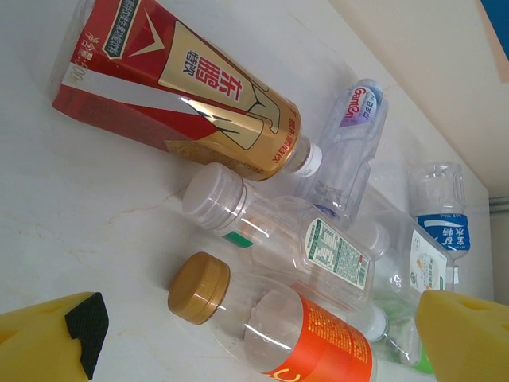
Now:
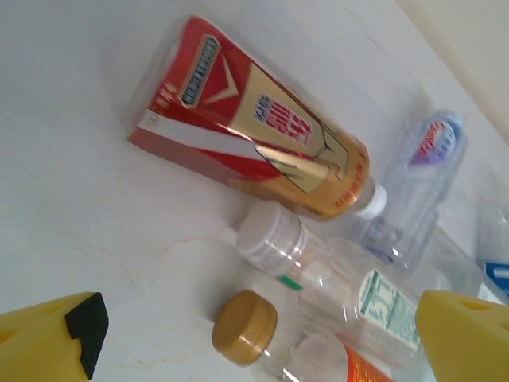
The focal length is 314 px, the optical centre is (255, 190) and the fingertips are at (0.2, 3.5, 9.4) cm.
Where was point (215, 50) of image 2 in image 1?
[135, 3]
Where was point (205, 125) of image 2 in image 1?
[133, 78]
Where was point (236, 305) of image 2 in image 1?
[189, 268]
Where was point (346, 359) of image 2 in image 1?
[301, 306]
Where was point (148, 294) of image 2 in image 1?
[94, 268]
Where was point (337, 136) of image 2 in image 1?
[268, 93]
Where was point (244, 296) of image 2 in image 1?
[196, 257]
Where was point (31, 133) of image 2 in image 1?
out of view
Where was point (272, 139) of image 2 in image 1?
[204, 94]
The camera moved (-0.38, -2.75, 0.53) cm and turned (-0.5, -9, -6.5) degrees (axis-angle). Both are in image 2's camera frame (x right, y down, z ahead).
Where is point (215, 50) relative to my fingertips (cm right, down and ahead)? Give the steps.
Match in image 1: (135, 3)
Lens distortion: small
Without the rotation = (135, 3) rotated by (0.5, 9, 6.5) degrees = (209, -2)
Shift in y = -2 - 50 = -52 px
Pixels from centre = -2 - 190 = -192 px
Depth = (focal length × move down - pixels from centre × move ahead) / shift = (314 × (-2.75) - (-192) × 0.53) / (-52) = (-863.5 - (-101.76)) / (-52) = -761.74 / (-52) = 14.6 cm
Right of the camera = (x - centre x) × depth / focal length = (215 - 255) × 14.6 / 314 = -1.9 cm
Down from the camera = (y - centre y) × depth / focal length = (50 - 190) × 14.6 / 314 = -6.5 cm
From the fingertips = (right, down, depth) - fingertips = (-1.9, -6.5, 14.6) - (0.2, 3.5, 9.4) = (-2.1, -10.0, 5.2) cm
Is that point where the fingertips would close? no
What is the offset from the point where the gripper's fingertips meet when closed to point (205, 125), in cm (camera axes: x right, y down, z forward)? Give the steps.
Match in image 1: (133, 78)
Lens distortion: small
Without the rotation = (133, 78) rotated by (0.5, 9, 6.5) degrees = (199, 70)
Shift in y = 70 - 125 = -55 px
Pixels from centre = 70 - 190 = -120 px
Depth = (focal length × move down - pixels from centre × move ahead) / shift = (314 × (-2.75) - (-120) × 0.53) / (-55) = (-863.5 - (-63.6)) / (-55) = -799.9 / (-55) = 14.5 cm
Right of the camera = (x - centre x) × depth / focal length = (205 - 255) × 14.5 / 314 = -2.3 cm
Down from the camera = (y - centre y) × depth / focal length = (125 - 190) × 14.5 / 314 = -3.0 cm
From the fingertips = (right, down, depth) - fingertips = (-2.3, -3.0, 14.5) - (0.2, 3.5, 9.4) = (-2.5, -6.5, 5.1) cm
Is that point where the fingertips would close? no
